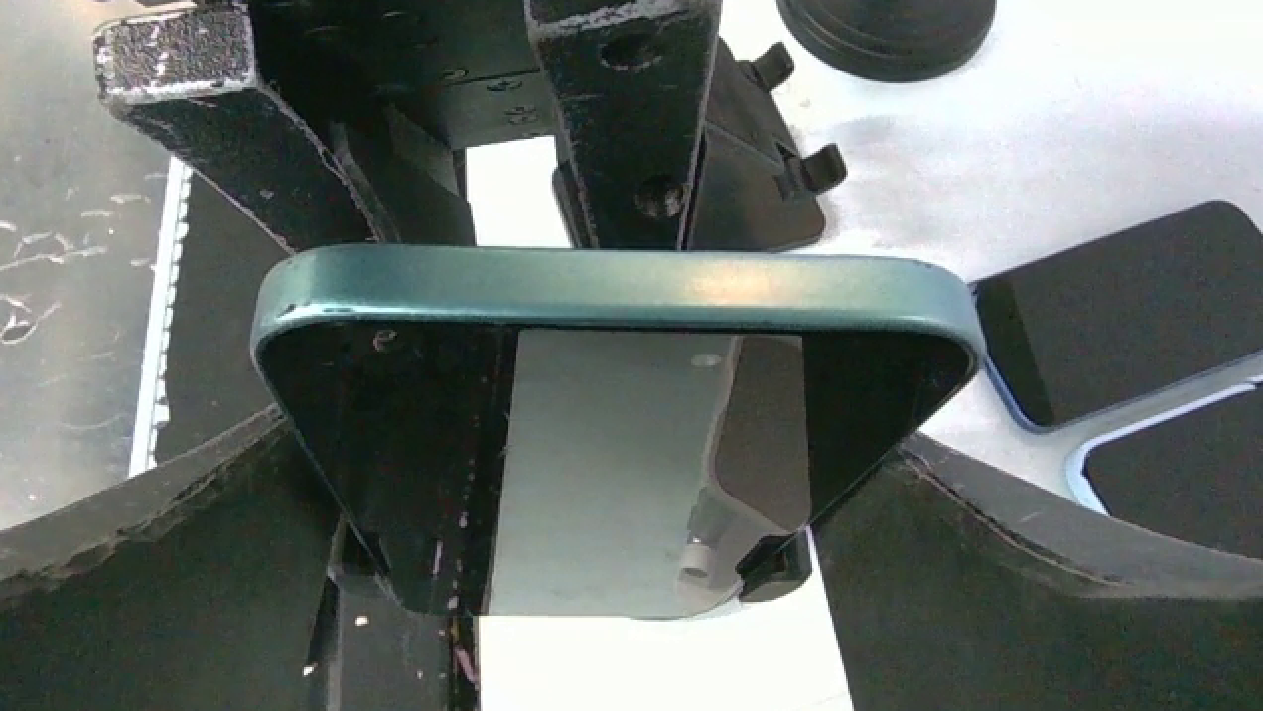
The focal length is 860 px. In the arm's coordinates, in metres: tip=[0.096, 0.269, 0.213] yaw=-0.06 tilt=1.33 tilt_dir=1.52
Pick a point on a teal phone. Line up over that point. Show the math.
Teal phone: at (590, 420)
Where the gripper would land: (579, 567)
Gap right in the picture ~ 0.004 m
Gap up in the picture ~ -0.021 m (measured parallel to the ground, though from here the point appears above the landing spot)
Picture right, in the arm's axes = (cos(yaw), sin(yaw)) = (cos(-0.06), sin(-0.06)) = (0.998, -0.060)
Picture up, in the arm's axes = (-sin(yaw), cos(yaw)) = (0.060, 0.998)
Move = gap right * picture right + gap up * picture up = 0.004 * (0.998, -0.060) + (-0.021) * (0.060, 0.998) = (0.003, -0.021) m
Goal = tip + move = (0.096, 0.269) + (0.003, -0.021) = (0.099, 0.248) m
Distance to move = sqrt(0.003**2 + (-0.021)**2) = 0.021 m
Already lined up (within 0.02 m)? 0.021 >= 0.02, so no
